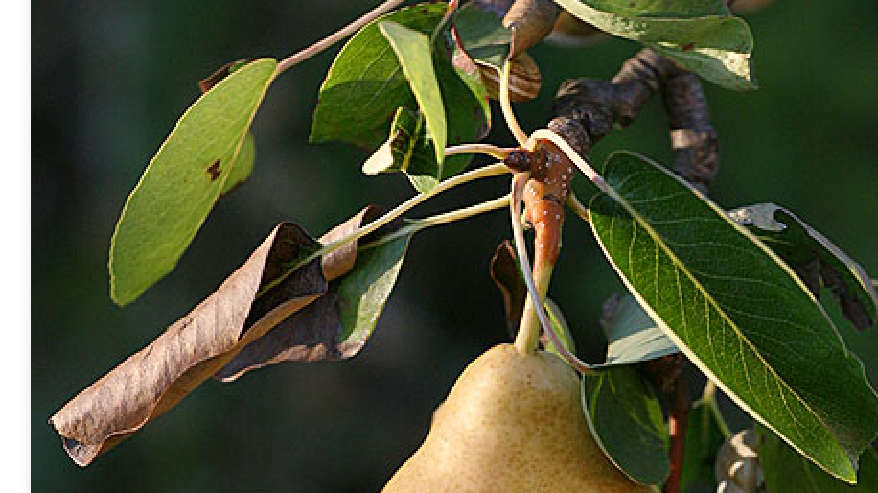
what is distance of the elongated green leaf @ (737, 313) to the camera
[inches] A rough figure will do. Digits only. 17
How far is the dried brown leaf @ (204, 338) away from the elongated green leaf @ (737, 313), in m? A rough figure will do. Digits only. 0.12
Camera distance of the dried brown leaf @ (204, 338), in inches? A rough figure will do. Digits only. 18
